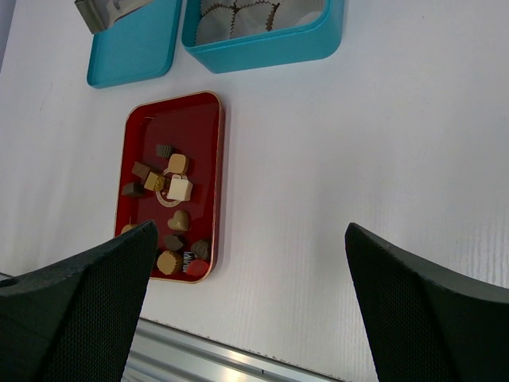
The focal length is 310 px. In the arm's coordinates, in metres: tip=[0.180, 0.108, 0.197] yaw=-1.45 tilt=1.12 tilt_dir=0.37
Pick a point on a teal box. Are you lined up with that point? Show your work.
Teal box: pixel (315, 40)
Spot straight below the gripper: (338, 239)
Gap right in the image ≈ -0.005 m
Gap up in the image ≈ 0.202 m
Image right, in the arm's axes = (cos(yaw), sin(yaw)) = (cos(-1.45), sin(-1.45)) = (0.121, -0.993)
Image up, in the arm's axes = (-sin(yaw), cos(yaw)) = (0.993, 0.121)
Move = gap right × image right + gap up × image up = -0.005 × (0.121, -0.993) + 0.202 × (0.993, 0.121) = (0.200, 0.029) m
Target = tip + move = (0.180, 0.108) + (0.200, 0.029) = (0.380, 0.137) m
Length of the move = √(0.200² + 0.029²) = 0.202 m
Lined up (within 0.02 m)? 0.202 ≥ 0.02, so no
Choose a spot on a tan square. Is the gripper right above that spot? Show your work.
Tan square: pixel (179, 162)
Spot straight below the gripper: (338, 239)
Gap right in the image ≈ -0.196 m
Gap up in the image ≈ 0.101 m
Image right, in the arm's axes = (cos(yaw), sin(yaw)) = (cos(-1.45), sin(-1.45)) = (0.121, -0.993)
Image up, in the arm's axes = (-sin(yaw), cos(yaw)) = (0.993, 0.121)
Move = gap right × image right + gap up × image up = -0.196 × (0.121, -0.993) + 0.101 × (0.993, 0.121) = (0.077, 0.207) m
Target = tip + move = (0.180, 0.108) + (0.077, 0.207) = (0.257, 0.315) m
Length of the move = √(0.077² + 0.207²) = 0.221 m
Lined up (within 0.02 m)? 0.221 ≥ 0.02, so no
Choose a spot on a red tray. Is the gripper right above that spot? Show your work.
Red tray: pixel (188, 122)
Spot straight below the gripper: (338, 239)
Gap right in the image ≈ -0.195 m
Gap up in the image ≈ 0.160 m
Image right, in the arm's axes = (cos(yaw), sin(yaw)) = (cos(-1.45), sin(-1.45)) = (0.121, -0.993)
Image up, in the arm's axes = (-sin(yaw), cos(yaw)) = (0.993, 0.121)
Move = gap right × image right + gap up × image up = -0.195 × (0.121, -0.993) + 0.160 × (0.993, 0.121) = (0.135, 0.213) m
Target = tip + move = (0.180, 0.108) + (0.135, 0.213) = (0.315, 0.321) m
Length of the move = √(0.135² + 0.213²) = 0.252 m
Lined up (within 0.02 m)? 0.252 ≥ 0.02, so no
